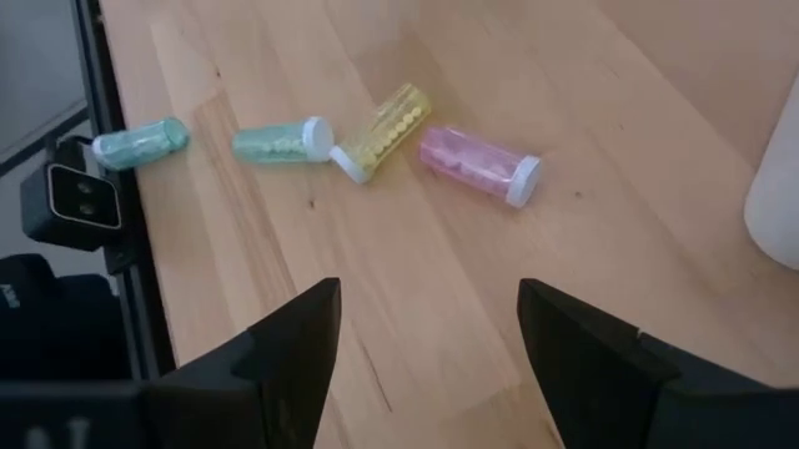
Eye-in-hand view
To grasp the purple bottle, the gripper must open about 23 mm.
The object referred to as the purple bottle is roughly 66 mm long.
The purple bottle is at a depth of 213 mm.
